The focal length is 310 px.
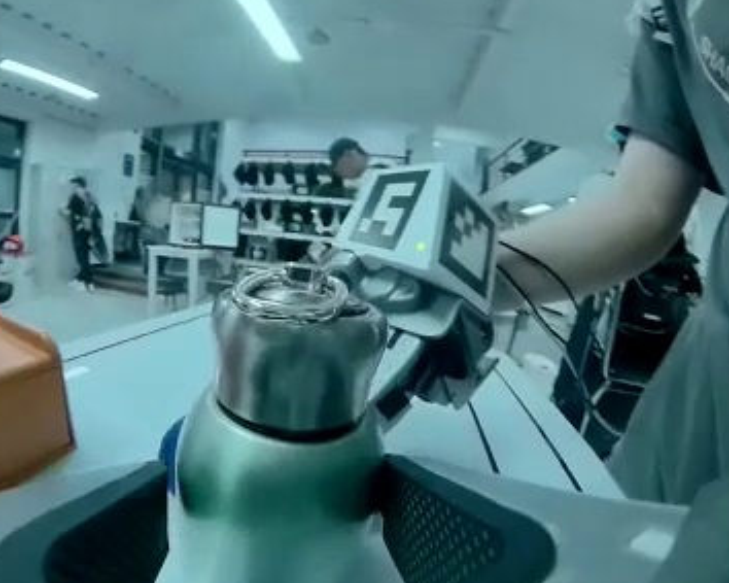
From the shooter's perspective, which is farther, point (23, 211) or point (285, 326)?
point (23, 211)

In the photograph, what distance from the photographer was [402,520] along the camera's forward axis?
7.9cm

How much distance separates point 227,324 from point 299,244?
136.98 inches

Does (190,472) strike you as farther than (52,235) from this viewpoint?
No

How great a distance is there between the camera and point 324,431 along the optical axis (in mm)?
73

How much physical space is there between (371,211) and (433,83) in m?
3.771

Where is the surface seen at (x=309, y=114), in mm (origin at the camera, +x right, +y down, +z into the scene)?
(-647, -2443, 3938)

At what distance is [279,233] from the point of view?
3.376 m

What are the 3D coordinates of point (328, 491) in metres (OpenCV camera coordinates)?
(-0.007, 0.051, 0.071)

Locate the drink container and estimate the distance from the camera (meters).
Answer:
(279, 474), 0.066 meters

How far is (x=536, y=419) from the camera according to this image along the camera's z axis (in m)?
0.348

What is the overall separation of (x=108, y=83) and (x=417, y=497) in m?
4.720

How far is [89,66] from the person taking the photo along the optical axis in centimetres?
214.3

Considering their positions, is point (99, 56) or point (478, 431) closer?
point (478, 431)

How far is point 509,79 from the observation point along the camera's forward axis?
2.827 m

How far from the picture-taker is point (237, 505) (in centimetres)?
6.4

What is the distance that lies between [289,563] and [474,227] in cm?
17.5

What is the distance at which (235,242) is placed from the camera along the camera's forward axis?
290.6cm
